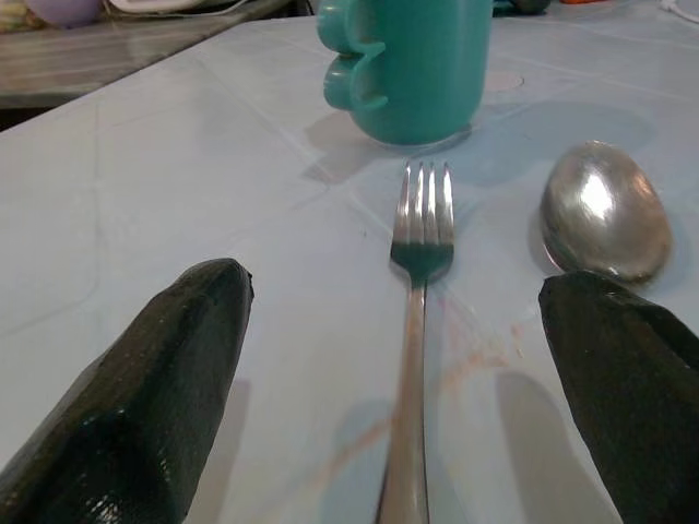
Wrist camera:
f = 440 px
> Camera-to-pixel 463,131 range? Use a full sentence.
Relative to the camera, pixel 463,131 sits at a depth of 23.9 cm.
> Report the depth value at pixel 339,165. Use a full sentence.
From the viewpoint of this photo, pixel 339,165 is 22.3 cm away.
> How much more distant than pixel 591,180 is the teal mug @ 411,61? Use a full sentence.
From the camera, the teal mug @ 411,61 is more distant than pixel 591,180 by 4.2 cm.
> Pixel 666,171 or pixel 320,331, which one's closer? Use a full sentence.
In the depth comparison of pixel 320,331 and pixel 666,171, the closer one is pixel 320,331.
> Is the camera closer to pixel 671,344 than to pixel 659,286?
Yes
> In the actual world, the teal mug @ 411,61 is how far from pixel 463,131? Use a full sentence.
The real-world distance between the teal mug @ 411,61 and pixel 463,131 is approximately 6.4 cm.
